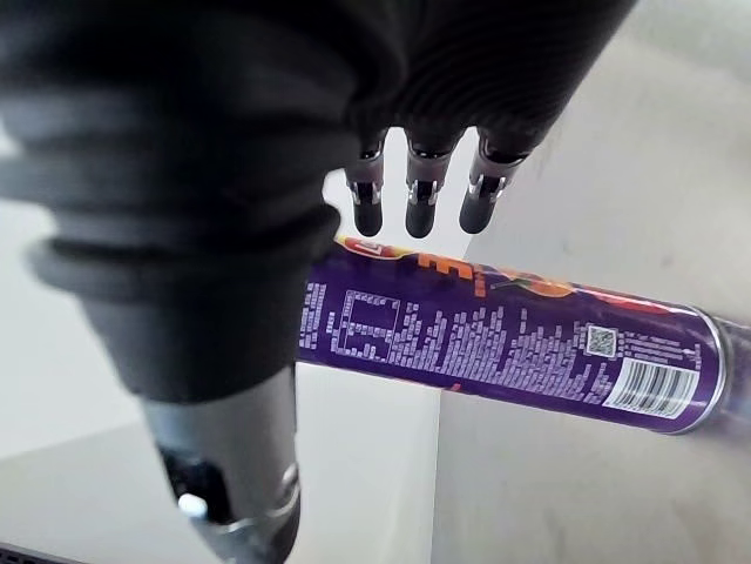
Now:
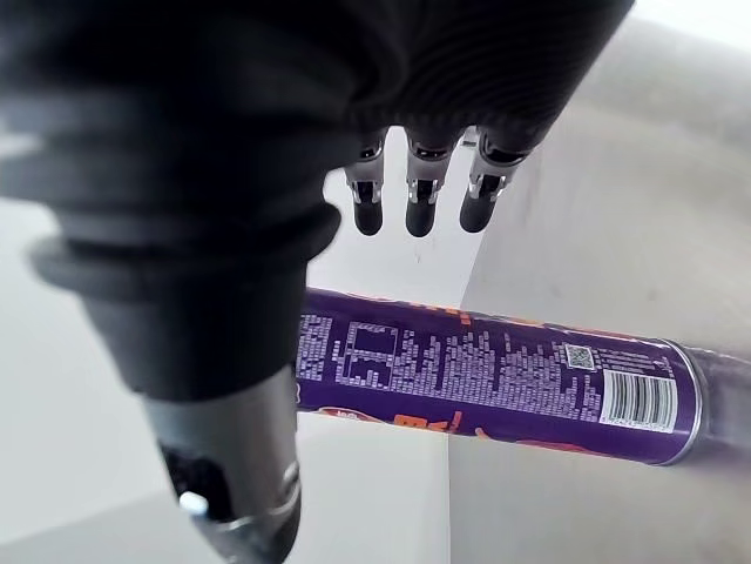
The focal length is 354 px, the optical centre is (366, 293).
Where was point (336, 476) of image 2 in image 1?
[333, 407]
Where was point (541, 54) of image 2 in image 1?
on the gripper
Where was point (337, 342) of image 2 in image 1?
[331, 314]
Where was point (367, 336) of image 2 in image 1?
[366, 308]
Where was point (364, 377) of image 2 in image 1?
[360, 350]
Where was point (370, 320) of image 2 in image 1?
[369, 288]
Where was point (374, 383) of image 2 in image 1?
[372, 355]
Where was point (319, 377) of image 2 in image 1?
[313, 346]
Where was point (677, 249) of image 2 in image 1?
[724, 221]
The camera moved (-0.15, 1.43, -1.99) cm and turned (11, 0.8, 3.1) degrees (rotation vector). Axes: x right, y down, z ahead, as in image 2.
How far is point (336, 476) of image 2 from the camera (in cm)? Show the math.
Match in image 1: (333, 407)
Lens distortion: small
With the camera's turn undone = (333, 407) rotated by (-11, -0.8, -3.1) degrees = (334, 490)
Parallax in y = 490 - 476 = 14 px
Pixels from centre = 490 - 293 = 197 px
Depth = (focal length * move down - pixels from centre * move ahead) / parallax = (354 * 1.43 - 197 * (-1.99)) / 14 = (506.22 - (-392.03)) / 14 = 898.25 / 14 = 64.2 cm
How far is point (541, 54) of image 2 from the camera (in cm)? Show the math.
Match in image 1: it moves with the camera, so can't triangulate
Depth by eye: about 6.2 cm
